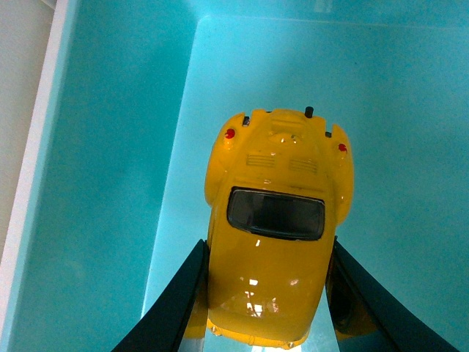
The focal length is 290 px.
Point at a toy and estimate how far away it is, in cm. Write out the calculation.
Location: (278, 157)
Edges: (210, 215), (333, 240)
Apparent size = √((333 - 210)² + (240 - 215)²) = 126 px
Actual size ≈ 3.5 cm
Depth = focal length × actual size / apparent size = 290 × 3.5 / 126 = 8.1 cm
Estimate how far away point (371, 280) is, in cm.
7.6
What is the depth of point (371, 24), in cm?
19.0
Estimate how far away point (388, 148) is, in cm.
18.3
